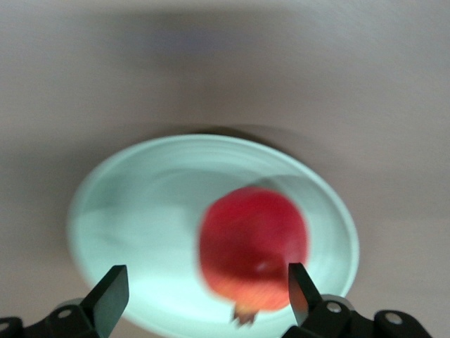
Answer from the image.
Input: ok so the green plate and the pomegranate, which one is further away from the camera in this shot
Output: the green plate
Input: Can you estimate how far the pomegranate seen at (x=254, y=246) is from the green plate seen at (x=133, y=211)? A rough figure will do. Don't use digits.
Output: five inches
